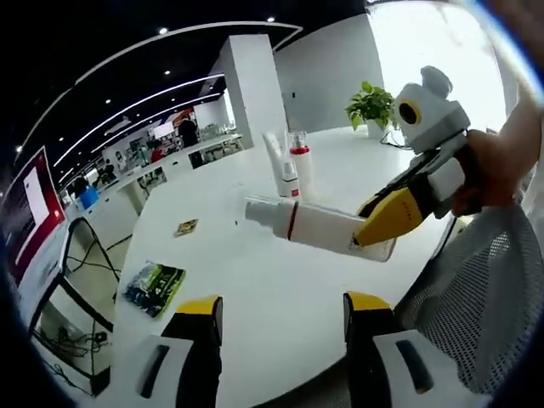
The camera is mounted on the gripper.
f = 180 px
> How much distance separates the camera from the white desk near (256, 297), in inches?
9.2 inches.
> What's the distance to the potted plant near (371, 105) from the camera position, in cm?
79.8 centimetres.
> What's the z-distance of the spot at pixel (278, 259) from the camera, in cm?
29.1 centimetres.
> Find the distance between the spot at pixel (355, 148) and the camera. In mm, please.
791 millimetres.
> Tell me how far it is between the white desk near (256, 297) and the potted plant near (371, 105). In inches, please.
43.1 inches.
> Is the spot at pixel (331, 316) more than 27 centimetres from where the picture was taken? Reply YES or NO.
NO.
